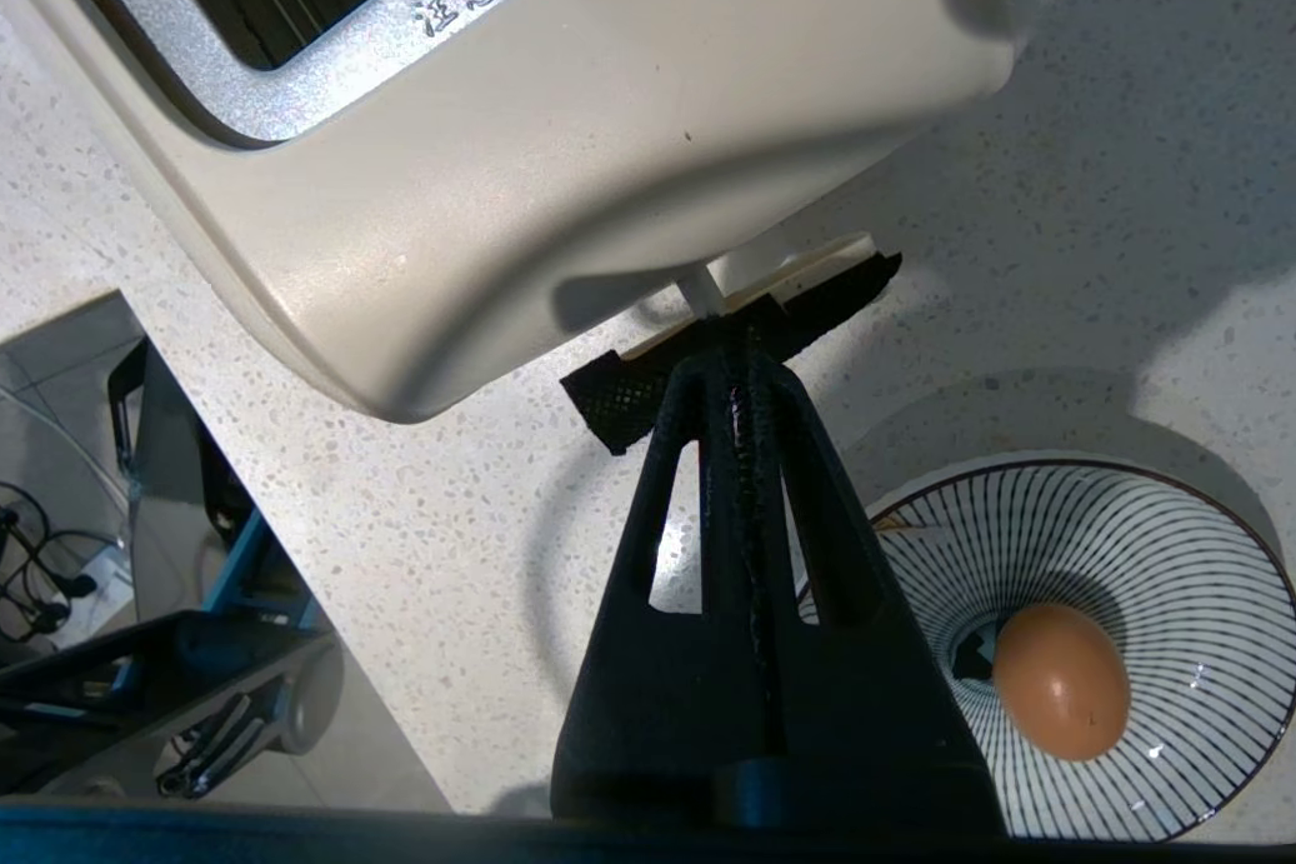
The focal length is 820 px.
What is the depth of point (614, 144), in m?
0.106
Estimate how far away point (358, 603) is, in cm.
33.9
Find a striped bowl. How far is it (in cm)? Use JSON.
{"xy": [1086, 534], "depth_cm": 28.8}
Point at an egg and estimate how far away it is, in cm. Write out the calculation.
Position in the image: (1059, 674)
Opposite edges: (1002, 705), (1120, 658)
Size in pixels = sqrt((1120 - 1002)^2 + (705 - 658)^2) = 127 px
Actual size ≈ 4.2 cm
Depth = focal length * actual size / size in pixels = 820 * 4.2 / 127 = 27.1 cm
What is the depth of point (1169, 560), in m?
0.288
